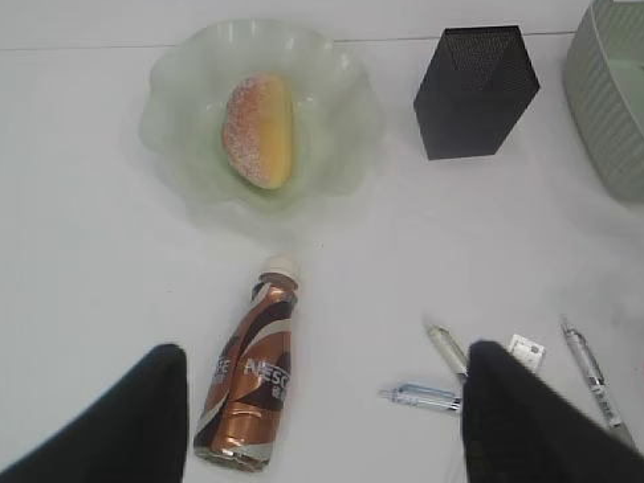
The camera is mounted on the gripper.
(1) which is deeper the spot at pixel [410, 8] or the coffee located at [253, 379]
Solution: The spot at pixel [410, 8].
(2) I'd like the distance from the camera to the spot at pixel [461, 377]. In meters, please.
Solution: 0.553 m.
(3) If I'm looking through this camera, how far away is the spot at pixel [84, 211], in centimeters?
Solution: 58.0 cm.
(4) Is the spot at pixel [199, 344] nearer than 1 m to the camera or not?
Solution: Yes.
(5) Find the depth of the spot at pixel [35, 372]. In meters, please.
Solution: 0.519 m.
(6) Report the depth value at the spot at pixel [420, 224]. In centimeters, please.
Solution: 61.6 cm.
